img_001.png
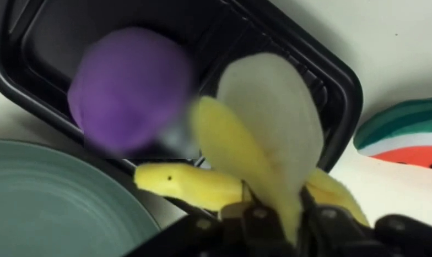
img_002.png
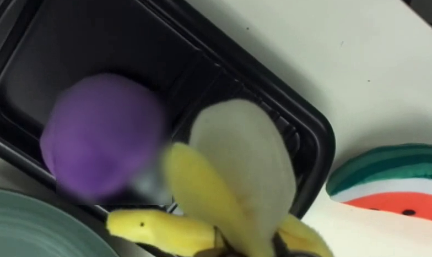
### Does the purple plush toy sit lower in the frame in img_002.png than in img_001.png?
Yes

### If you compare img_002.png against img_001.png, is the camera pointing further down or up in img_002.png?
Up

